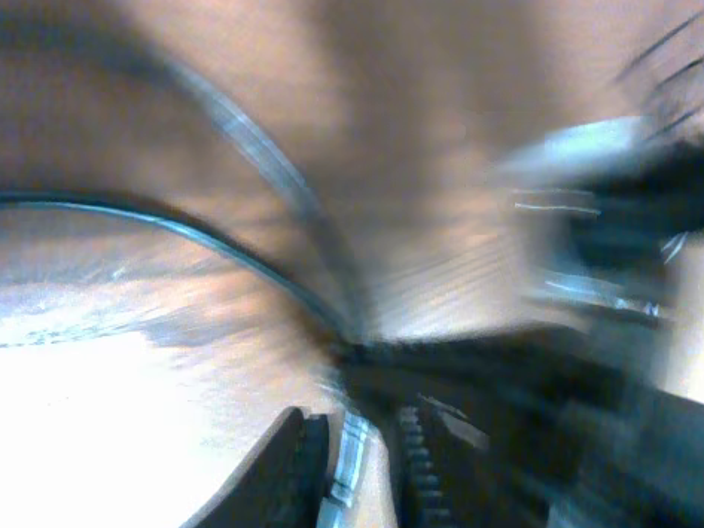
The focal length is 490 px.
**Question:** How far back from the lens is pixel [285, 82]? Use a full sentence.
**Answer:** Pixel [285, 82] appears at a camera distance of 15.2 cm.

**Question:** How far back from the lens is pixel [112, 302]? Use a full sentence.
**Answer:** Pixel [112, 302] appears at a camera distance of 12.5 cm.

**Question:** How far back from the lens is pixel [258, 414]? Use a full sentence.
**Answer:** Pixel [258, 414] appears at a camera distance of 16.8 cm.

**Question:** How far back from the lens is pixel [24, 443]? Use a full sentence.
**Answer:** Pixel [24, 443] appears at a camera distance of 11.6 cm.

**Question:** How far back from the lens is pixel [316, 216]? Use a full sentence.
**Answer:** Pixel [316, 216] appears at a camera distance of 17.1 cm.

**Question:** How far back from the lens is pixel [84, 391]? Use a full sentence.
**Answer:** Pixel [84, 391] appears at a camera distance of 12.4 cm.

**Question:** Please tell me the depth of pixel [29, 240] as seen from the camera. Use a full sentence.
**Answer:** From the look of it, pixel [29, 240] is 10.9 cm from the camera.

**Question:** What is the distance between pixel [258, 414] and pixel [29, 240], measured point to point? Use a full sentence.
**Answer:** The Euclidean distance from pixel [258, 414] to pixel [29, 240] measures 9.1 cm.

